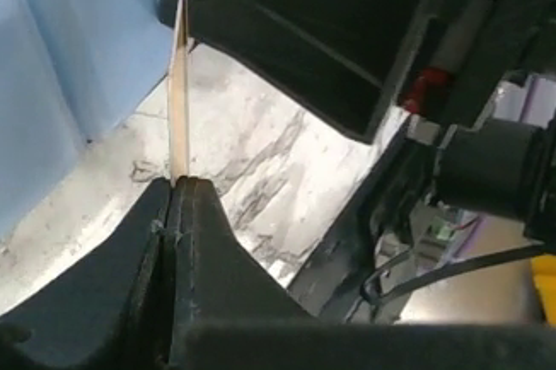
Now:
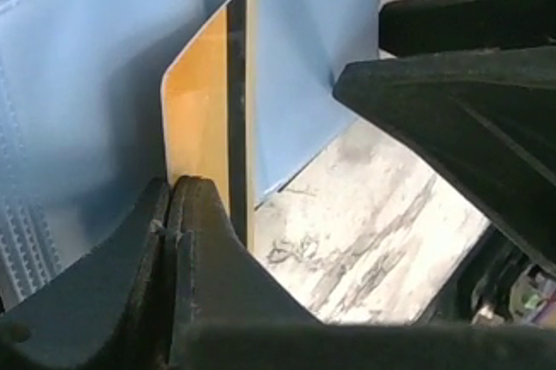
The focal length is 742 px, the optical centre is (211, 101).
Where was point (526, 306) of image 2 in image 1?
[438, 236]
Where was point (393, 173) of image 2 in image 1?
[255, 101]
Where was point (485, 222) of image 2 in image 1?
[374, 154]
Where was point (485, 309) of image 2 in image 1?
[388, 236]
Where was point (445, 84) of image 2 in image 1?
out of view
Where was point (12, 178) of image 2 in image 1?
out of view
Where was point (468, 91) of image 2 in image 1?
out of view
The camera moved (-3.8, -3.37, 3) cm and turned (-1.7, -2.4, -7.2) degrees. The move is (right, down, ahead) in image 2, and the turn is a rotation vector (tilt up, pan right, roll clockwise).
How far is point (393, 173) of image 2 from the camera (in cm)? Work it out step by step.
In image 1: (255, 101)
Lens distortion: small
Without the rotation = (255, 101) rotated by (1.7, 2.4, 7.2) degrees = (287, 86)
Disparity in x = 287 − 393 = -106 px
Pixels from centre = 287 − 211 = 76 px
Depth = (focal length × move right − pixels from centre × move ahead) ÷ disparity = (742 × (-3.8) − 76 × 3) ÷ (-106) = (-2819.6 − 228) ÷ (-106) = -3047.6 ÷ (-106) = 28.8 cm
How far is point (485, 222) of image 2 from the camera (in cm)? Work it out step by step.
In image 1: (374, 154)
Lens distortion: small
Without the rotation = (374, 154) rotated by (1.7, 2.4, 7.2) degrees = (400, 154)
Disparity in x = 400 − 485 = -85 px
Pixels from centre = 400 − 211 = 189 px
Depth = (focal length × move right − pixels from centre × move ahead) ÷ disparity = (742 × (-3.8) − 189 × 3) ÷ (-85) = (-2819.6 − 567) ÷ (-85) = -3386.6 ÷ (-85) = 39.8 cm
